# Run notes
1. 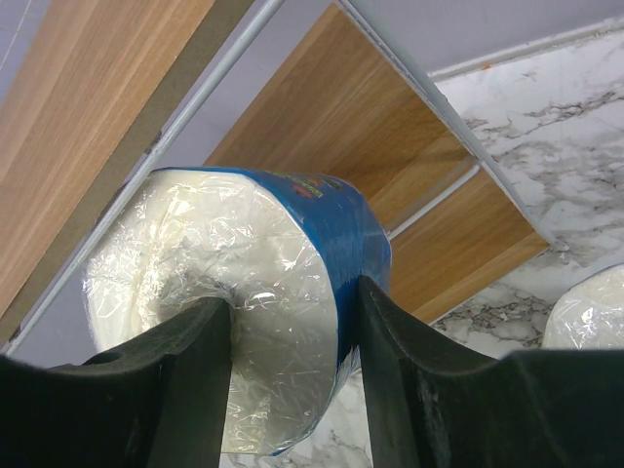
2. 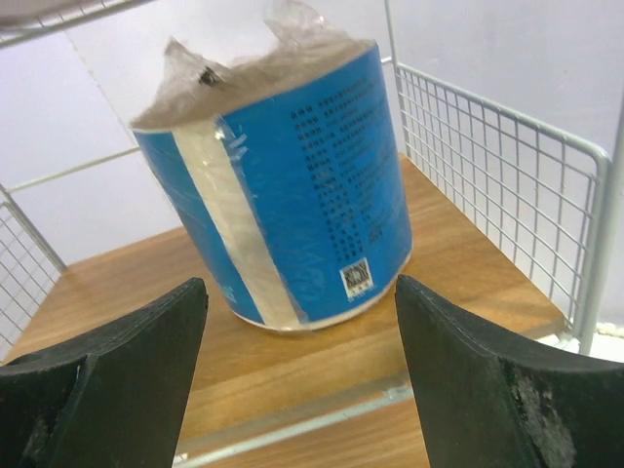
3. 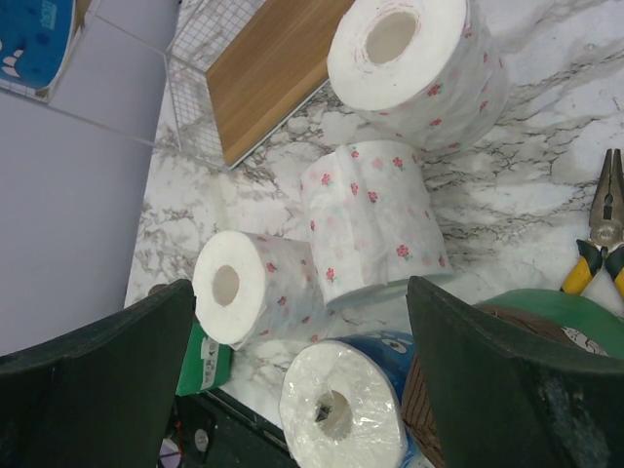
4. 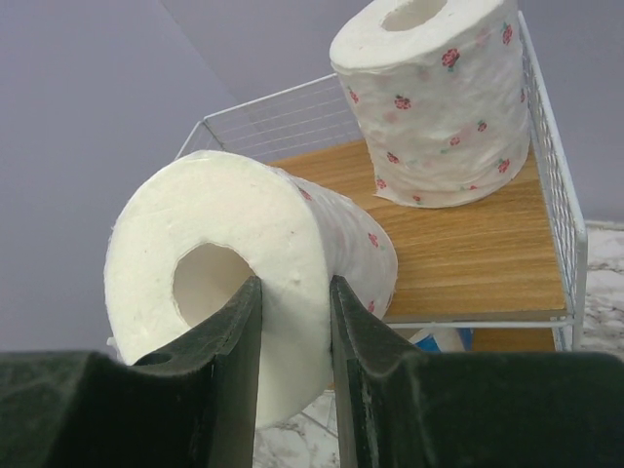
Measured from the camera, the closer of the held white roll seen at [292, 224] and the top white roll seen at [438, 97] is the held white roll.
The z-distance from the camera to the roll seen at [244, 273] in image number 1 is 12.4 centimetres.
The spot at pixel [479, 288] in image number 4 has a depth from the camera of 22.2 centimetres.
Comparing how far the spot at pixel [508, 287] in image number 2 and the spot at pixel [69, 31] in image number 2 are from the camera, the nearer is the spot at pixel [508, 287] in image number 2.
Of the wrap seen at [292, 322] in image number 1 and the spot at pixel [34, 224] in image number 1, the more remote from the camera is the spot at pixel [34, 224] in image number 1.
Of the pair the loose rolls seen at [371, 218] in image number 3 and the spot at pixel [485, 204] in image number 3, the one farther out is the spot at pixel [485, 204] in image number 3.
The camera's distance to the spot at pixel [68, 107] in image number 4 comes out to 54.1 centimetres.
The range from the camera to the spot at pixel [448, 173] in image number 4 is 24.3 centimetres.
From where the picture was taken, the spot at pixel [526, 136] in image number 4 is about 25.2 centimetres away.
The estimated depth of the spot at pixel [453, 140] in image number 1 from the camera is 22.0 centimetres.
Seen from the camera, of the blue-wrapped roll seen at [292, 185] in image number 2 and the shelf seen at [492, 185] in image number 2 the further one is the shelf.
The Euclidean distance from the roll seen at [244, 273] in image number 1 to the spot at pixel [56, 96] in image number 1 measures 13.8 centimetres.
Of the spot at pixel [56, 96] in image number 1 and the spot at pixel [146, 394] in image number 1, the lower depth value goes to the spot at pixel [146, 394] in image number 1.
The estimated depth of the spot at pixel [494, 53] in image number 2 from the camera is 31.8 centimetres.
